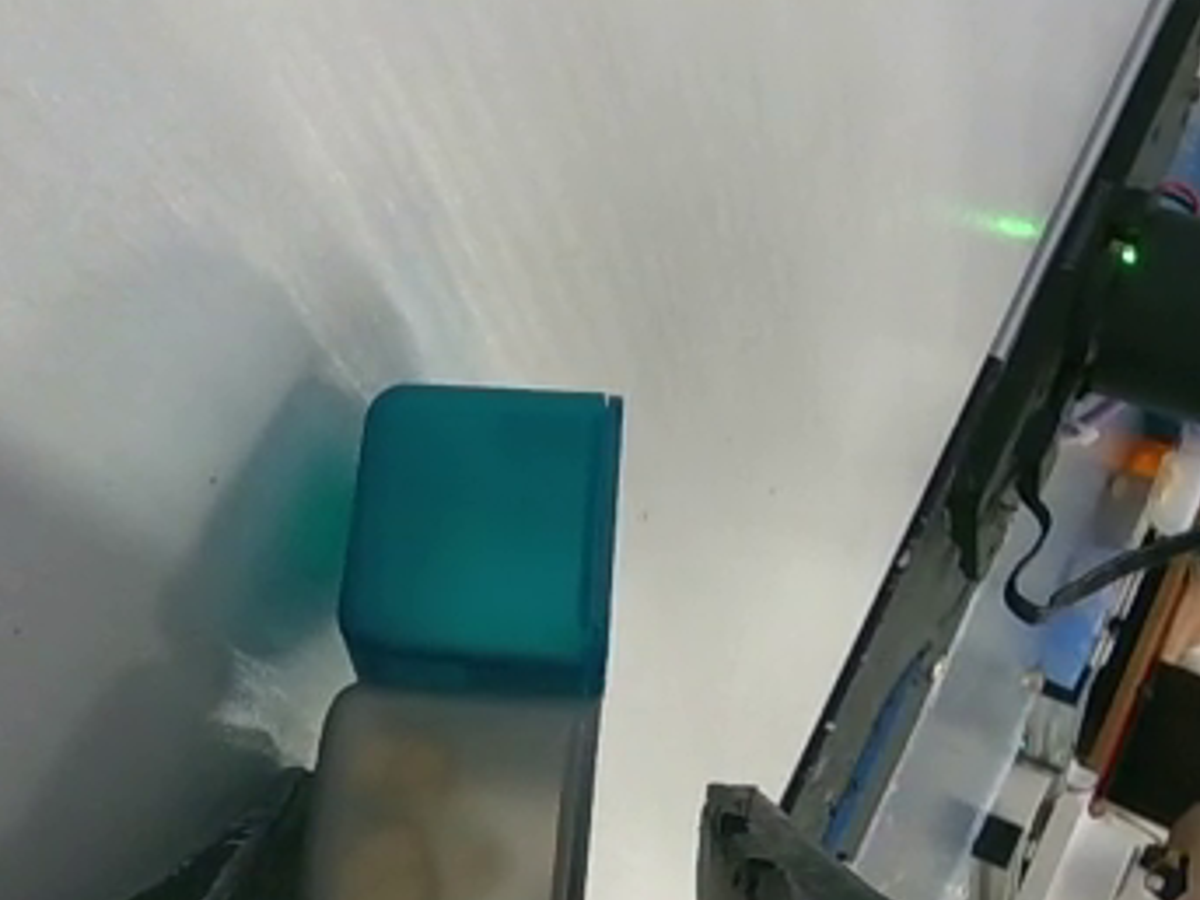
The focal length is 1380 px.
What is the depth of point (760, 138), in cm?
19.7
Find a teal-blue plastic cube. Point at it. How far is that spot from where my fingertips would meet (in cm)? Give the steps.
Where the fingertips would meet: at (514, 799), depth ≈ 14.9 cm
Teal-blue plastic cube: at (477, 586), depth ≈ 11.7 cm
Ahead = object depth - fingertip depth = 11.7 - 14.9 = -3.2 cm
Right of the fingertips ≈ -0.2 cm
Down from the fingertips ≈ -2.2 cm
Distance = √(ahead² + right² + down²) = √((-3.2)² + (-0.2)² + (-2.2)²) = 3.9 cm
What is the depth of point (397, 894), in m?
0.113
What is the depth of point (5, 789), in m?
0.111
